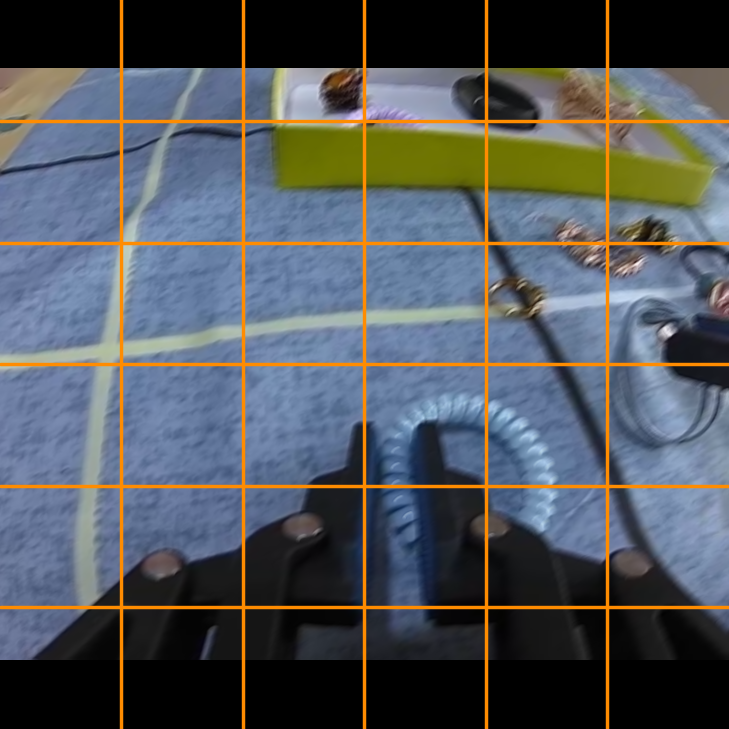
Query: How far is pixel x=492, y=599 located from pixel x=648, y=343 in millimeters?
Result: approximately 148 millimeters
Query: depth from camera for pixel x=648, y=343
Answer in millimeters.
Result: approximately 165 millimeters
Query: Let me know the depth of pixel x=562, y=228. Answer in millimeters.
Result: approximately 197 millimeters
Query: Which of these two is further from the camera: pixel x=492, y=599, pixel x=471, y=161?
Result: pixel x=471, y=161
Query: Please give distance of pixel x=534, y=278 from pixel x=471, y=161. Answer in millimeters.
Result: approximately 69 millimeters
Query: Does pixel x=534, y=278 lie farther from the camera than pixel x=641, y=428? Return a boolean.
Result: true
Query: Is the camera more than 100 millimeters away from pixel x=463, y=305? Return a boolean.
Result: true
